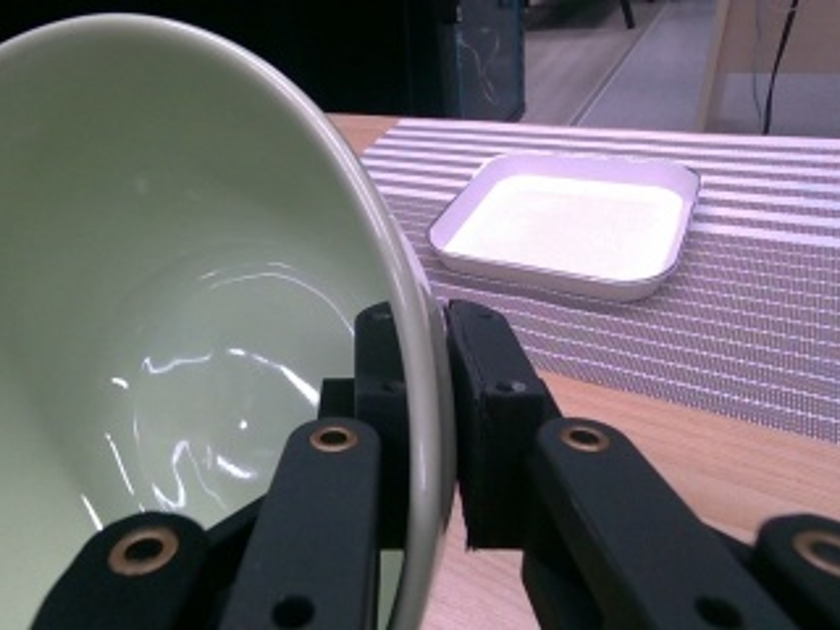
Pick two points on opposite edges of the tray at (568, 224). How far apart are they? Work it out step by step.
Physical size ≈ 14.8 cm
Opposite edges: (459, 197), (681, 239)
Apparent size = √((681 - 459)² + (239 - 197)²) = 226 px
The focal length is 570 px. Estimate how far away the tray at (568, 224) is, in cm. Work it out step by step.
Depth = focal length × physical size / apparent size = 570 × 14.8 / 226 = 37.3 cm
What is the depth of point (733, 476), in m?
0.230
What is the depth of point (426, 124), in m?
0.576
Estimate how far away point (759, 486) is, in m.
0.224
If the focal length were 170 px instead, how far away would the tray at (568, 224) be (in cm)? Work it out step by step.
Depth = focal length × physical size / apparent size = 170 × 14.8 / 226 = 11.1 cm
